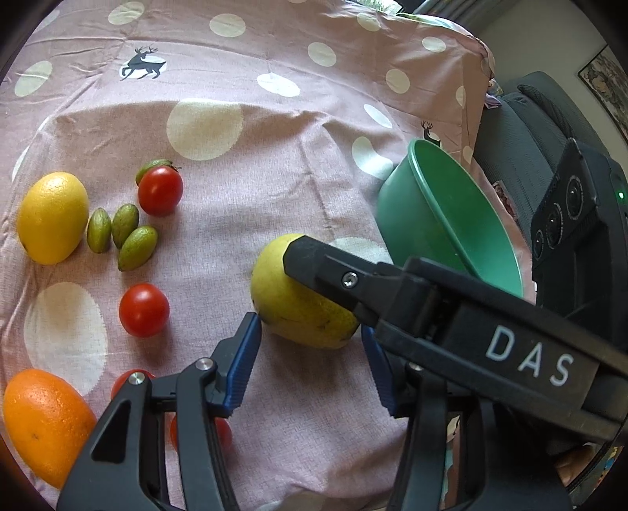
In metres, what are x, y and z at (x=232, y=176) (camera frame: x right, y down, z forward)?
(-0.065, -0.064, 0.174)

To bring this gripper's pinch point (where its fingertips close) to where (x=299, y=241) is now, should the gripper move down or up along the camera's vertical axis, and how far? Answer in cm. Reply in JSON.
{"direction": "up", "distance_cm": 4.1}

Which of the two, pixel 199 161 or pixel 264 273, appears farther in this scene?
pixel 199 161

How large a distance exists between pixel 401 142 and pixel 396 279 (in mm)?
392

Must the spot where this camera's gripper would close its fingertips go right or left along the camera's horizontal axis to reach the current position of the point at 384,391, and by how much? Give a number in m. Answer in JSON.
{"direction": "right", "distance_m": 0.025}

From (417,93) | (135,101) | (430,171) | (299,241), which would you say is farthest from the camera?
(417,93)

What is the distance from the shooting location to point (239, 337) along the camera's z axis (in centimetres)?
9.3

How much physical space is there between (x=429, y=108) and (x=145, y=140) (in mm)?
592

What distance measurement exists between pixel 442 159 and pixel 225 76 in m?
0.30

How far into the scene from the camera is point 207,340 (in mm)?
121

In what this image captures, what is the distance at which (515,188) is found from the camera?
50.9 centimetres

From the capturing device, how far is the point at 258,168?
18.6 cm

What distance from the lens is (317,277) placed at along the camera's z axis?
0.09m

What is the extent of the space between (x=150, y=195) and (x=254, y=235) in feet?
0.25

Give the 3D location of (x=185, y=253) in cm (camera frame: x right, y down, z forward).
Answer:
(-8.2, -0.2, 13.6)

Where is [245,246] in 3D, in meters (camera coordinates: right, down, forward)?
(-0.046, -0.007, 0.157)

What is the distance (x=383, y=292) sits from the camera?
67 millimetres

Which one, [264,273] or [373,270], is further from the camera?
[264,273]

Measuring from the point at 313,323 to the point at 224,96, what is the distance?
0.26 m

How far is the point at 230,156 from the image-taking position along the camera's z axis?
0.18 metres

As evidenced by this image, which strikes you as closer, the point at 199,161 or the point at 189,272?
the point at 189,272

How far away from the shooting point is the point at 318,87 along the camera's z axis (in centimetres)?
32.5

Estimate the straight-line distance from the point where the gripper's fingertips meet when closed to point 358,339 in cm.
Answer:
3.8

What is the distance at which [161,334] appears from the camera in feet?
0.36

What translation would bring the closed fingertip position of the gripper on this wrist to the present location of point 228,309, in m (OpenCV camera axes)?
(-0.051, -0.004, 0.004)

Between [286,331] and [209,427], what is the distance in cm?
6.8

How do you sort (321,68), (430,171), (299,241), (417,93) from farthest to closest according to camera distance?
(417,93)
(321,68)
(430,171)
(299,241)
